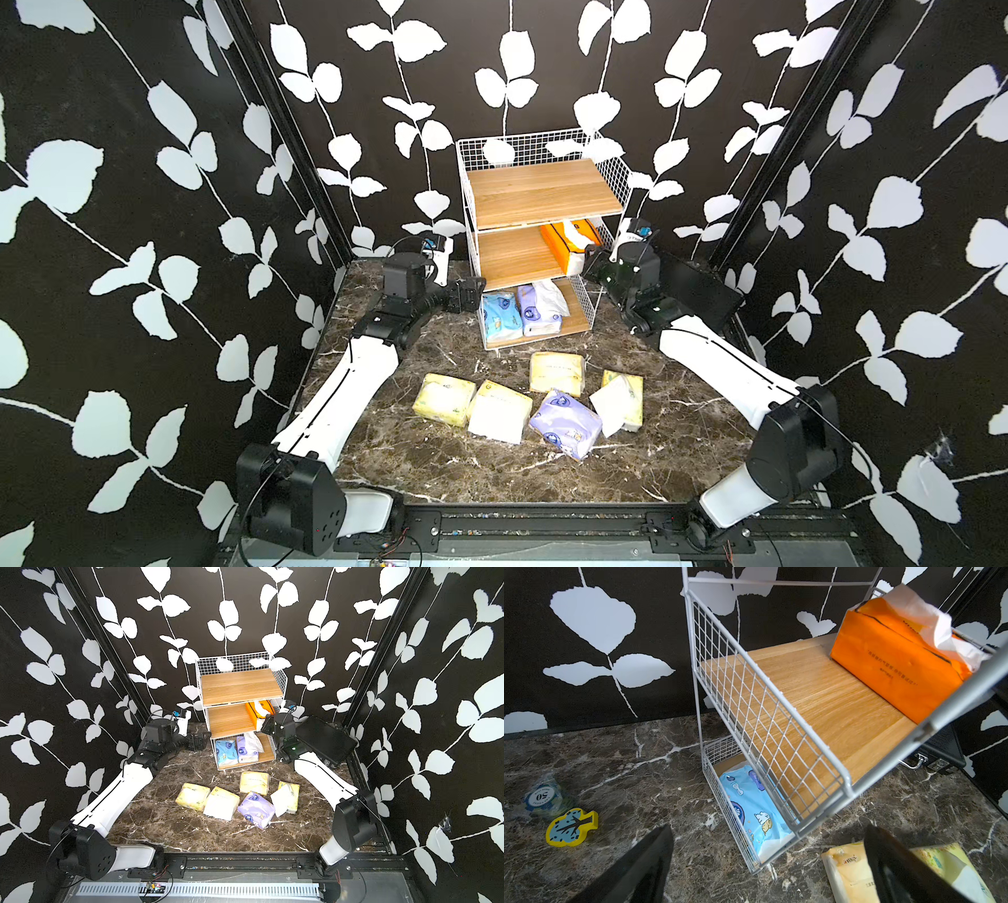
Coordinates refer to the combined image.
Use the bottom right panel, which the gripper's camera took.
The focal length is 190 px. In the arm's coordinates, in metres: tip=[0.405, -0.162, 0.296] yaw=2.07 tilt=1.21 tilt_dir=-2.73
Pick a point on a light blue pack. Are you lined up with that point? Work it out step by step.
Light blue pack: pixel (755, 807)
Going straight down, the gripper lands at: (733, 887)
Error right in the image ≈ 0.018 m
Error up in the image ≈ 0.094 m
Image right, in the arm's axes = (cos(yaw), sin(yaw)) = (cos(2.07), sin(2.07)) = (-0.479, 0.878)
Image up, in the arm's axes = (-sin(yaw), cos(yaw)) = (-0.878, -0.479)
Move = error right · image right + error up · image up = 0.018 · (-0.479, 0.878) + 0.094 · (-0.878, -0.479) = (-0.091, -0.029) m
Goal = tip + move = (0.405, -0.162) + (-0.091, -0.029) = (0.314, -0.191) m
Distance to move = √((-0.091)² + (-0.029)²) = 0.096 m
Lined up (within 0.02 m)? 0.096 ≥ 0.02, so no
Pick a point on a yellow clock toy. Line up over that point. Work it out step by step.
Yellow clock toy: pixel (571, 827)
Going straight down, the gripper lands at: (733, 887)
Error right in the image ≈ -0.249 m
Error up in the image ≈ 0.062 m
Image right, in the arm's axes = (cos(yaw), sin(yaw)) = (cos(2.07), sin(2.07)) = (-0.479, 0.878)
Image up, in the arm's axes = (-sin(yaw), cos(yaw)) = (-0.878, -0.479)
Move = error right · image right + error up · image up = -0.249 · (-0.479, 0.878) + 0.062 · (-0.878, -0.479) = (0.065, -0.248) m
Goal = tip + move = (0.405, -0.162) + (0.065, -0.248) = (0.470, -0.410) m
Distance to move = √(0.065² + (-0.248)²) = 0.256 m
Already lined up (within 0.02 m)? 0.256 ≥ 0.02, so no
